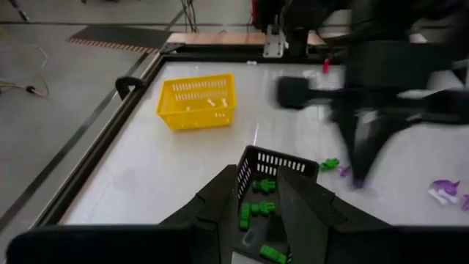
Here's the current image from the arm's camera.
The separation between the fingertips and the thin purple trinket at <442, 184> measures 0.396 meters.
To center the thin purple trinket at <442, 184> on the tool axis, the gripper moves 0.303 meters to the right and 0.139 meters down.
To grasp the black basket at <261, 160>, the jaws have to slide right.
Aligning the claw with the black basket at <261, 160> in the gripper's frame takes 0.028 meters to the right and 0.114 meters down.
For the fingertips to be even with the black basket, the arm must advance 0.246 meters.
